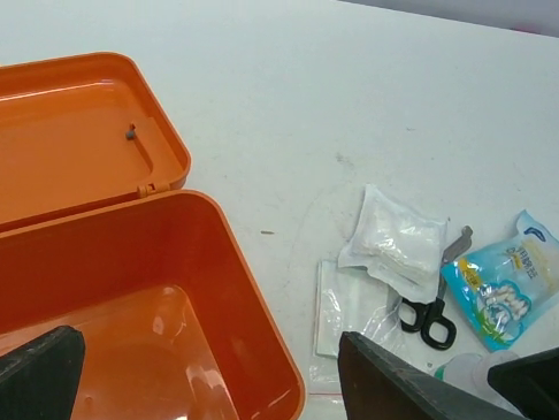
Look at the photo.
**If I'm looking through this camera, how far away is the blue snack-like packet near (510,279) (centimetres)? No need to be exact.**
Maybe 46 centimetres.

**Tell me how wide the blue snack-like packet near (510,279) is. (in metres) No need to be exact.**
Just about 0.08 metres.

